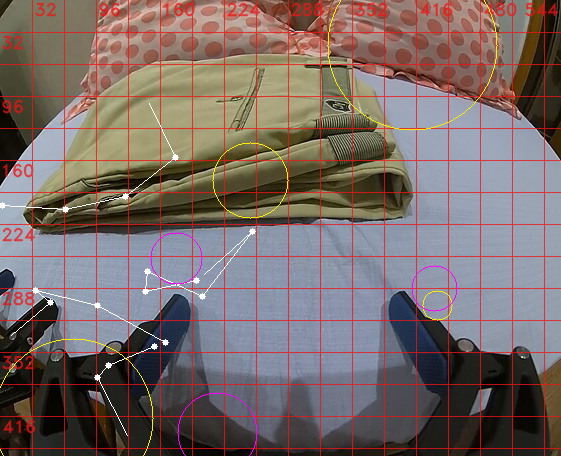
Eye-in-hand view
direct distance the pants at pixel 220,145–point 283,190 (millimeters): 44
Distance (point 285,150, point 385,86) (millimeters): 255
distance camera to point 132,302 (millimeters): 114
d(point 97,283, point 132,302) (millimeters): 36
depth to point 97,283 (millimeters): 119
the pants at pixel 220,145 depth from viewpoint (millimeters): 126
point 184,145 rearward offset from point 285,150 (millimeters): 33
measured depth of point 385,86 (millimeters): 269
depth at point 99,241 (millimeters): 137
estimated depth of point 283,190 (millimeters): 138
